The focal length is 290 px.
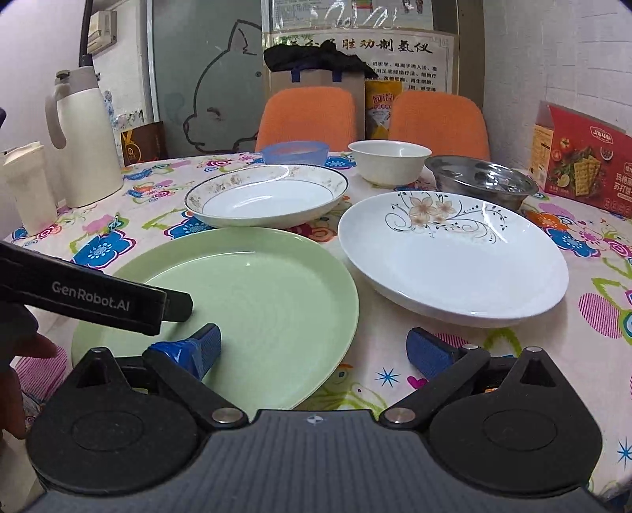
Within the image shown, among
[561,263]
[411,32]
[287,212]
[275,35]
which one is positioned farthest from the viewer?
[275,35]

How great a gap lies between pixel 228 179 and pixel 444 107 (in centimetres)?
85.1

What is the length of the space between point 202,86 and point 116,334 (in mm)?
1689

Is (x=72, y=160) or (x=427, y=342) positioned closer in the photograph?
(x=427, y=342)

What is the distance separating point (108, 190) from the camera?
1.410 ft

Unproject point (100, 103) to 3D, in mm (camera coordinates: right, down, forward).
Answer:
(-385, -276, 365)

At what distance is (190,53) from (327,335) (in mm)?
1809

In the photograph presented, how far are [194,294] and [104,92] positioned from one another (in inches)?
89.63

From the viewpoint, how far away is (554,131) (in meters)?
0.33

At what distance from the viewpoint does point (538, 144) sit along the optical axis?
1.320 feet

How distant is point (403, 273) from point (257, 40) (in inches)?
61.41

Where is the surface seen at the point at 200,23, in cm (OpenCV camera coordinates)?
(-65.0, -131.8, 117.1)

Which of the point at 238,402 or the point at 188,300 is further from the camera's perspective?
the point at 188,300

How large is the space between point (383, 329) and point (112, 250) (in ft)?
0.91

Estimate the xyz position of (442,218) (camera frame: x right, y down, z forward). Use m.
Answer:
(0.121, -0.038, 0.263)

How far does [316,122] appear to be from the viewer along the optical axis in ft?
3.00

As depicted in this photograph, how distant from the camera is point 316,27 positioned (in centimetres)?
110.7

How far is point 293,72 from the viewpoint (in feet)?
3.57

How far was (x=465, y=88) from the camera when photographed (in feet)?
3.68

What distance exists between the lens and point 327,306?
0.18 metres

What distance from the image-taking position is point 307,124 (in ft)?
3.03

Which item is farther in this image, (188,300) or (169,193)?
(169,193)

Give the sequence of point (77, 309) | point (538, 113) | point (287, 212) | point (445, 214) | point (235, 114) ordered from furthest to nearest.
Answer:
point (235, 114), point (538, 113), point (287, 212), point (445, 214), point (77, 309)
